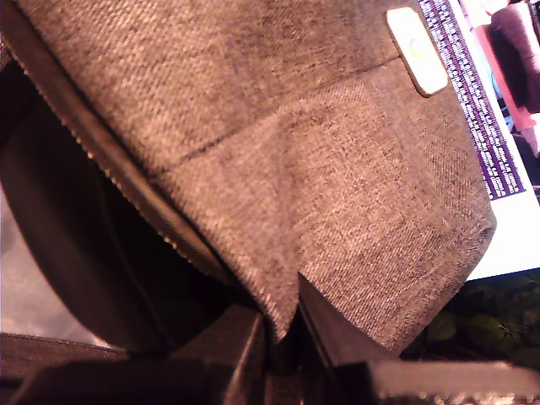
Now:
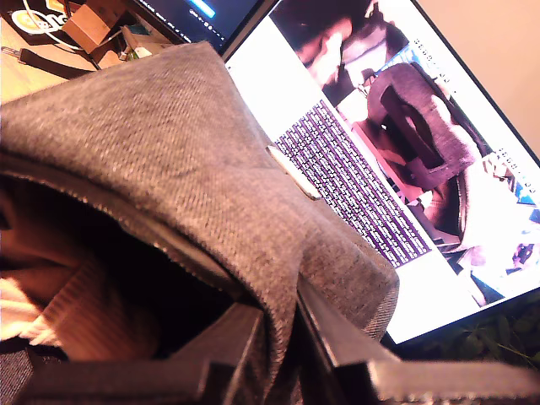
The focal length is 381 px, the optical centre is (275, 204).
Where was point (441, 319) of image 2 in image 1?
[510, 266]
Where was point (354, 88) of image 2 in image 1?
out of view
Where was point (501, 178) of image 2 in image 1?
out of view
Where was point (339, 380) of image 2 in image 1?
on the gripper
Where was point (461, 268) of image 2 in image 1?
out of view
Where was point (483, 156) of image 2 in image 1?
out of view
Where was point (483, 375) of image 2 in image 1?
on the gripper
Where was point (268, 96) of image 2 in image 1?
out of view
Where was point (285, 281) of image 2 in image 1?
moved
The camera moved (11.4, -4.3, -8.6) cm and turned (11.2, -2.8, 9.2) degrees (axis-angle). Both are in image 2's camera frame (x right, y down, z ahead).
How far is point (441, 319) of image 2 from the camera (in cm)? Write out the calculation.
In image 1: (510, 266)
Lens distortion: small
With the camera's turn undone = (510, 266) rotated by (-11.2, 2.8, -9.2) degrees = (561, 305)
Shift in x = 561 - 441 = 120 px
Pixels from centre = 561 - 275 = 286 px
Depth = (focal length * move right - pixels from centre * move ahead) / shift = (381 * 11.4 - 286 * (-8.6)) / 120 = (4343.4 - (-2459.6)) / 120 = 6803 / 120 = 56.7 cm
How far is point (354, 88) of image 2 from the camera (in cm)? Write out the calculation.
In image 1: out of view, so can't triangulate
Estimated depth: about 55.4 cm
